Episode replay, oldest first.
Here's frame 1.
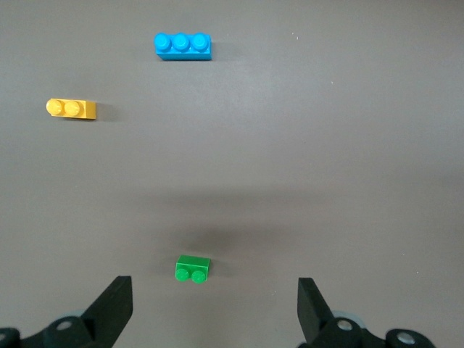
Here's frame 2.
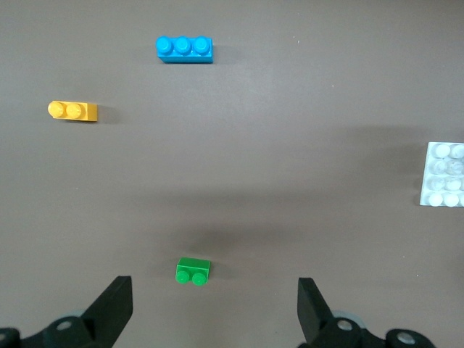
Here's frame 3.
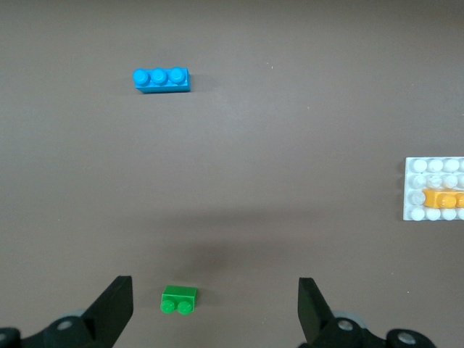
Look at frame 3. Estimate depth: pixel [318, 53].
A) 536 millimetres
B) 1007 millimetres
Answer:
A)
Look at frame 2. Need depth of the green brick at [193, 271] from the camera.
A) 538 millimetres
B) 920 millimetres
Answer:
A)
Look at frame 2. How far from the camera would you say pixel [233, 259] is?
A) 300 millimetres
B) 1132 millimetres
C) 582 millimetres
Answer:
C)
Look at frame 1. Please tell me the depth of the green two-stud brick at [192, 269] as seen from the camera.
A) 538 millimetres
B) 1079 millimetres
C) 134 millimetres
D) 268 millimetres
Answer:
A)
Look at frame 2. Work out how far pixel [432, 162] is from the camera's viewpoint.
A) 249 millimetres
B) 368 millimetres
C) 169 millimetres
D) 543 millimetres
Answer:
D)
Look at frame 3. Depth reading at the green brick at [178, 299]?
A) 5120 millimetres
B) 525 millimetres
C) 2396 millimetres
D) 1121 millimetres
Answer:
B)
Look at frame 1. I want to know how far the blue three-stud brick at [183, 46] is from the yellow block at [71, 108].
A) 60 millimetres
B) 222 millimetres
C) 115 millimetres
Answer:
B)
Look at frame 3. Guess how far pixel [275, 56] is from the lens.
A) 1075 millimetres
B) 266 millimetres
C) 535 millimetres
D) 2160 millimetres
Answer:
C)
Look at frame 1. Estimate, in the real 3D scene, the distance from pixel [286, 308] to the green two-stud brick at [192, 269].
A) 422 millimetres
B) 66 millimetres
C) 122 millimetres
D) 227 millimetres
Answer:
D)
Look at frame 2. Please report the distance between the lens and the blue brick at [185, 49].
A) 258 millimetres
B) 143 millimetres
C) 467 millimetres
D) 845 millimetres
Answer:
C)
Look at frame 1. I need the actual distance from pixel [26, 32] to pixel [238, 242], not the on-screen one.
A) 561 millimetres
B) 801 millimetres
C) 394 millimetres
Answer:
A)
